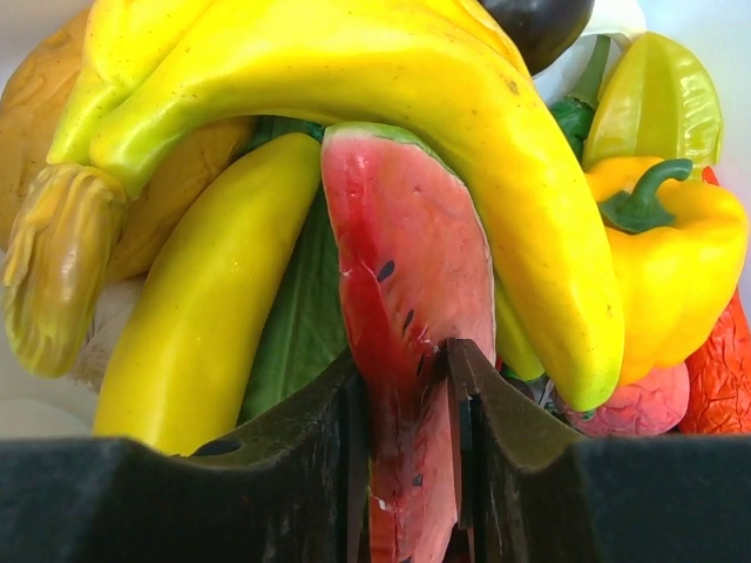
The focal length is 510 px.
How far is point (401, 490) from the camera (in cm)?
12.6
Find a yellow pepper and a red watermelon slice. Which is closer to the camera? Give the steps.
Yellow pepper: at (675, 217), depth ≈ 17.1 cm
Red watermelon slice: at (415, 286), depth ≈ 11.6 cm
Compare the depths: 11.6 < 17.1
Answer: red watermelon slice
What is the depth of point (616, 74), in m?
0.207
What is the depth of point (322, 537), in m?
0.074
